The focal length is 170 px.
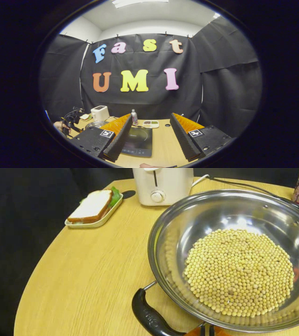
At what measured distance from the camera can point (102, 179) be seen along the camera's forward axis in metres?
0.664

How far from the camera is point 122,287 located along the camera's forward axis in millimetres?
256

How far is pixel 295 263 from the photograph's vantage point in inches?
7.07

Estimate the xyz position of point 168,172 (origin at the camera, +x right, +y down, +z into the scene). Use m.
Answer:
(0.025, -0.188, 0.313)

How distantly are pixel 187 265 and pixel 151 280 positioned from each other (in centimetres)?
6.2

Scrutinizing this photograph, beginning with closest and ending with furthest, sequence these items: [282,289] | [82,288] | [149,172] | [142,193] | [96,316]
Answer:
[282,289]
[96,316]
[82,288]
[149,172]
[142,193]

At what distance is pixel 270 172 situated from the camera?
0.458 meters

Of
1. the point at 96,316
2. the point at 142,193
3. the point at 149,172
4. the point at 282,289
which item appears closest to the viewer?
the point at 282,289

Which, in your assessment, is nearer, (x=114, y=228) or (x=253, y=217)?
(x=253, y=217)

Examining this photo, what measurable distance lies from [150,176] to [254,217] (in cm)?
23.5

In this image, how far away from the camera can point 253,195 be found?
0.231 m

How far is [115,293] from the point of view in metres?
0.251

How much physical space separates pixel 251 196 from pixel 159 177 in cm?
19.2

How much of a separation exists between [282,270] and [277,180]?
563mm

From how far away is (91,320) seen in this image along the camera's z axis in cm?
22.8

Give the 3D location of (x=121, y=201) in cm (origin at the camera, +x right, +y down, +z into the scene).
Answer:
(-8.7, -15.3, 44.2)

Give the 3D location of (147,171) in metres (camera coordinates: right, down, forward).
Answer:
(-0.019, -0.190, 0.318)

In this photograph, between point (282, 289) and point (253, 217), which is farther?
point (253, 217)

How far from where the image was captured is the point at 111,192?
424 millimetres

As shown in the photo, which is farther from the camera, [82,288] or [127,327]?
[82,288]

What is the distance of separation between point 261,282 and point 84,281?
0.289 m

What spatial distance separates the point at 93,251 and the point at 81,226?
0.114 m

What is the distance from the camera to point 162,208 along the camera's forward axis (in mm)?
389
